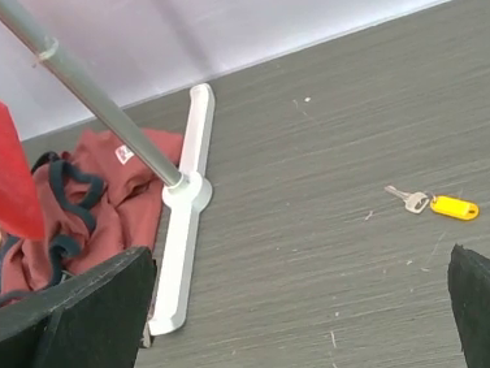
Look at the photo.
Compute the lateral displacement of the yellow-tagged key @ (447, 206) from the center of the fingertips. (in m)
Right 0.144m
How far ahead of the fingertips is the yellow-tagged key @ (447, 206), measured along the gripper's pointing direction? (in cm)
24.1cm
